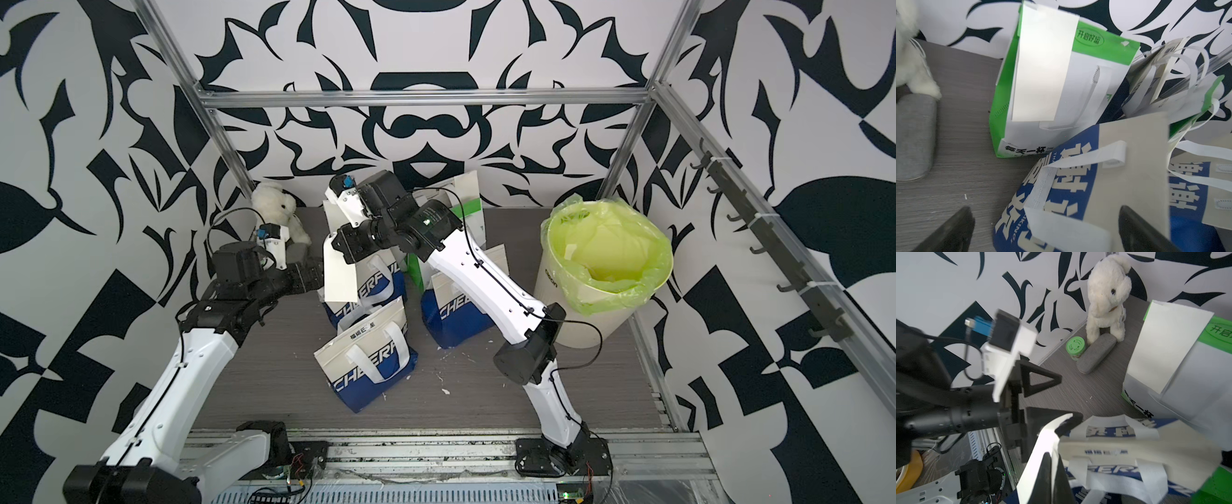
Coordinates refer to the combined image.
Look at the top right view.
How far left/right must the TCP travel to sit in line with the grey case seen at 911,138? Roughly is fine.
left 22 cm
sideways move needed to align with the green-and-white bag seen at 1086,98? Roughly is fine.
right 7 cm
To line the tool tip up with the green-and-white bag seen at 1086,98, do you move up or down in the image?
up
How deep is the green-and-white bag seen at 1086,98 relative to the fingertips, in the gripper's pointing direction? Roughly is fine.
17 cm
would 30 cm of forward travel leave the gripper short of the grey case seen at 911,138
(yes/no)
no
